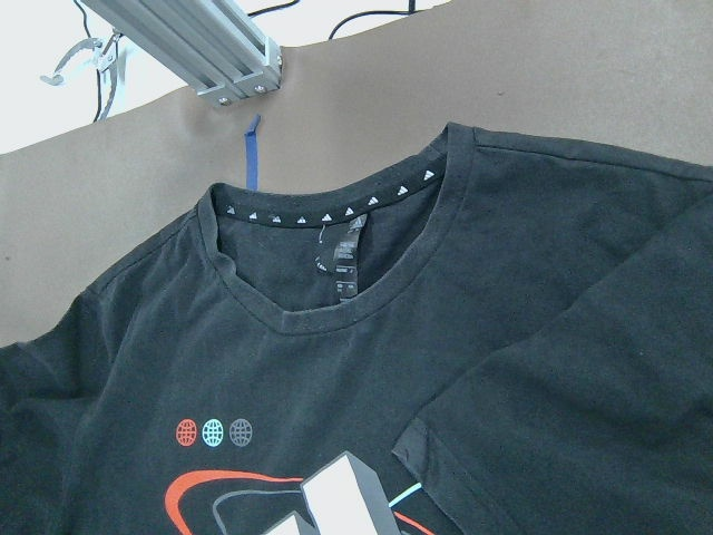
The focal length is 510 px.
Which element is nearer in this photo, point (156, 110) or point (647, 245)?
point (647, 245)

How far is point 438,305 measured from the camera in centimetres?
30.7

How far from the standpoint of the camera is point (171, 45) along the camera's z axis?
13.34 inches

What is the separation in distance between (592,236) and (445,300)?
0.289ft

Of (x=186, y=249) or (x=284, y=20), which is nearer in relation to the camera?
(x=186, y=249)

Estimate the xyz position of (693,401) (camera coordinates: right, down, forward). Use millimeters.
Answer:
(156, 63, 238)

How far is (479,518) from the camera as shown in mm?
269

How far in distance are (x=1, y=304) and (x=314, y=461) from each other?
356mm

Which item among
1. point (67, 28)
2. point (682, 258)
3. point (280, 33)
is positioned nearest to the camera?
point (682, 258)

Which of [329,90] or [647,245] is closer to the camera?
[647,245]

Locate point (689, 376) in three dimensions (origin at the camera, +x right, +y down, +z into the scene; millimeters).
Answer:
(156, 52, 242)

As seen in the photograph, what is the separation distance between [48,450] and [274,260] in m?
0.236

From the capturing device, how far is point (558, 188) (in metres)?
0.294

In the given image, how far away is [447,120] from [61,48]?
63.5cm

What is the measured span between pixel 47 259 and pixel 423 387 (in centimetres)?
36.7

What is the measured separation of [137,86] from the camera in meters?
0.625

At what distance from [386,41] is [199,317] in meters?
0.238

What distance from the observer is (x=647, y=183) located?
0.275 meters

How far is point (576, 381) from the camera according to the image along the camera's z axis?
26.0cm

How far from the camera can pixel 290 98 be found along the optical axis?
38.7cm

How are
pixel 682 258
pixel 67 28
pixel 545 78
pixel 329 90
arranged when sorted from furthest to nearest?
pixel 67 28
pixel 329 90
pixel 545 78
pixel 682 258

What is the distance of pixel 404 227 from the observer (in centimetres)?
32.5

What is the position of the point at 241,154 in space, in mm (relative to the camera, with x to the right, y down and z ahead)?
(-90, -86, 398)
